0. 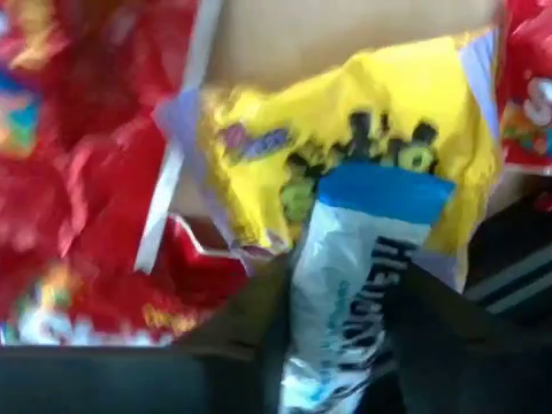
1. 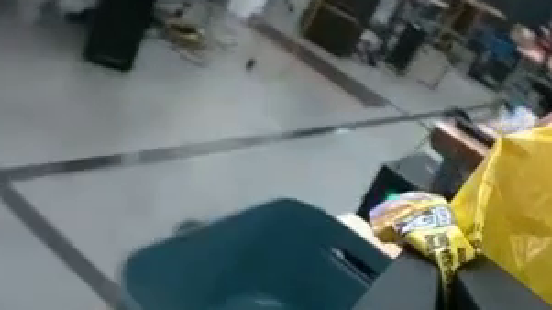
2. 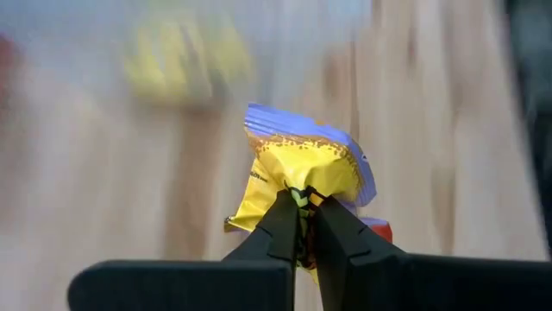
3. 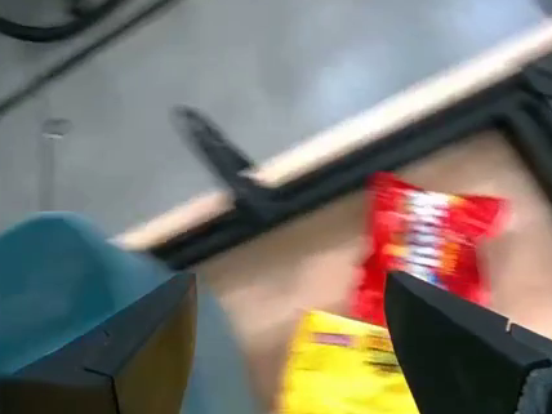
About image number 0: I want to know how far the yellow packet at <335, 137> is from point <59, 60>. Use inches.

2.2

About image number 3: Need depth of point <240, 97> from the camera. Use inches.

53.2

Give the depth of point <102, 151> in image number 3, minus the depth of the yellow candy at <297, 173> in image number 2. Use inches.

54.6

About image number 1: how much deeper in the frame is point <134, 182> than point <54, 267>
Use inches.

23.5

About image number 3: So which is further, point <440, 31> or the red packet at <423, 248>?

point <440, 31>

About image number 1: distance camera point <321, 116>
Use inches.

164.7

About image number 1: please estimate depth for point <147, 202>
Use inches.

94.2

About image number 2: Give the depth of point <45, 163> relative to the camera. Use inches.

9.2

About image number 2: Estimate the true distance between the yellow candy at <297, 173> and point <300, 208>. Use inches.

0.5

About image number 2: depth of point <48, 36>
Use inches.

10.4

